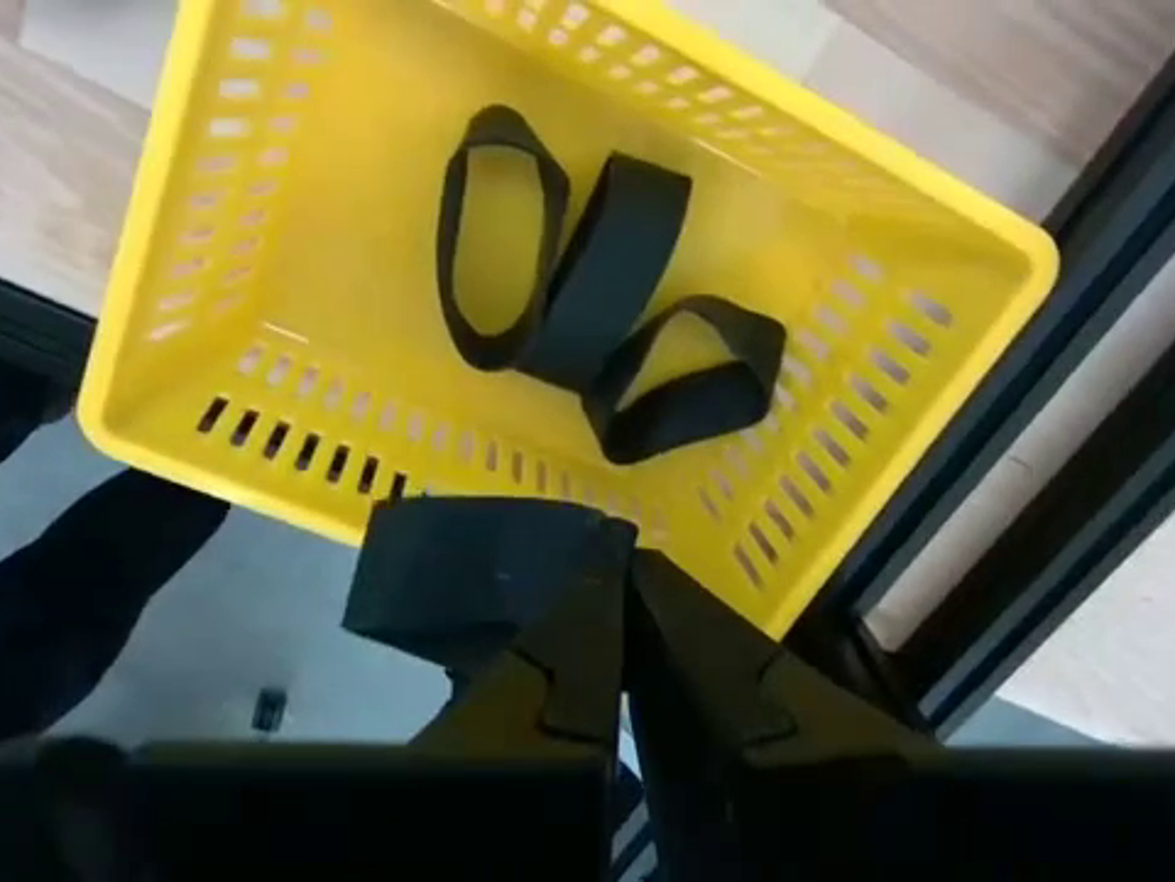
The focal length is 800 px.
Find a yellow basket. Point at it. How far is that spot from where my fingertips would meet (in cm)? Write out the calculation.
Where the fingertips would meet: pixel (620, 580), depth ≈ 10.9 cm
Yellow basket: pixel (285, 390), depth ≈ 18.6 cm
Ahead = object depth - fingertip depth = 18.6 - 10.9 = 7.7 cm
Right of the fingertips ≈ -7.1 cm
Down from the fingertips ≈ -3.1 cm
Straight-line distance = √(ahead² + right² + down²) = √(7.7² + (-7.1)² + (-3.1)²) = 10.9 cm
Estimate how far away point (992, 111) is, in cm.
18.6
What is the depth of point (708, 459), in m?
0.215
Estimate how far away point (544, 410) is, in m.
0.212
